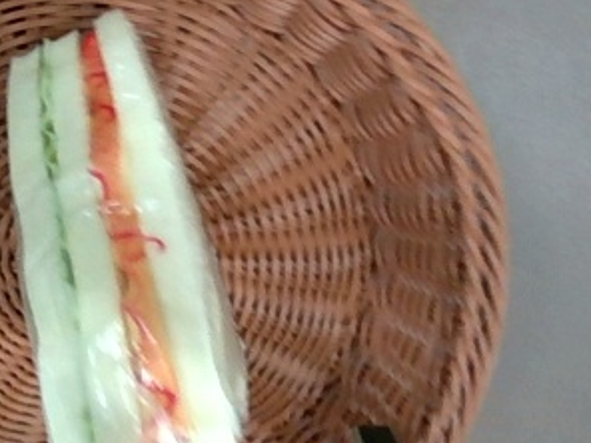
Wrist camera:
### how far past the surface at column 32, row 58 is the surface at column 576, row 178, depth-wise
(Unit: millimetres) Use a full sentence.
Taking the surface at column 32, row 58 as the reference, the surface at column 576, row 178 is farther away by 77 millimetres.

### Check whether the distance from the camera to the surface at column 512, row 244 exceeds 160 millimetres.
Yes

### Depth estimate for the surface at column 254, row 110, please. (Unit: millimetres) Use a full sentence.
Judging by eye, the surface at column 254, row 110 is 290 millimetres from the camera.

### depth of the surface at column 556, row 280
(Unit: millimetres) Use a full sentence.
The depth of the surface at column 556, row 280 is 347 millimetres.

### Say how far the surface at column 556, row 280 is from the surface at column 576, row 178. (Unit: millimetres) Use a full sentence.
The distance from the surface at column 556, row 280 to the surface at column 576, row 178 is 46 millimetres.

### What is the true 3D distance from the surface at column 366, row 320 to the surface at column 398, row 400 in millimetres? Use a full sentence.
Going straight from the surface at column 366, row 320 to the surface at column 398, row 400 covers 34 millimetres.

